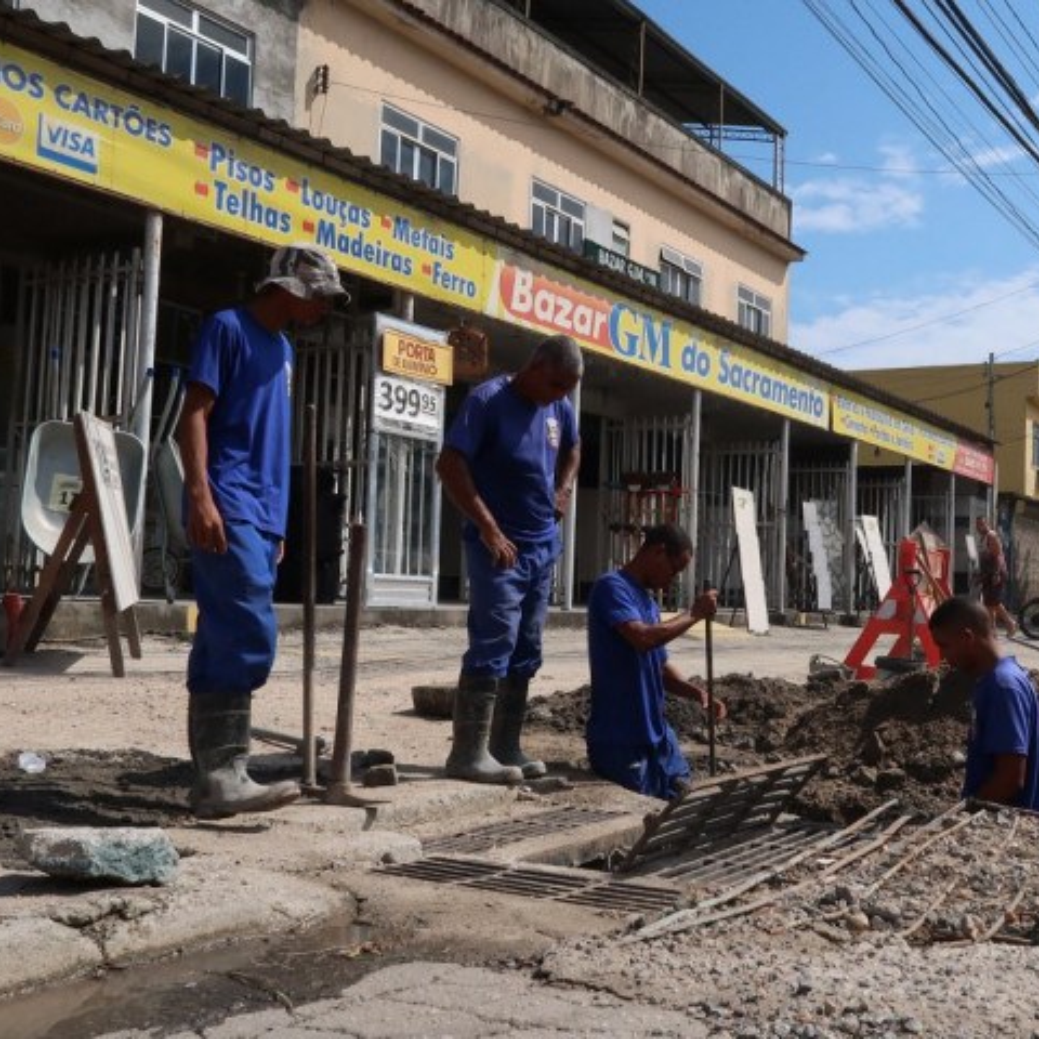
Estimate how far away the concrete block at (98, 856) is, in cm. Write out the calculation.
Opposite edges: (19, 855), (180, 855)
Actual size ≈ 37.7 cm
Apparent size = 180 − 19 = 161 px
Focal length ≈ 1370 px
Depth = focal length × actual size ÷ apparent size = 1370 × 37.7 ÷ 161 = 320.8 cm
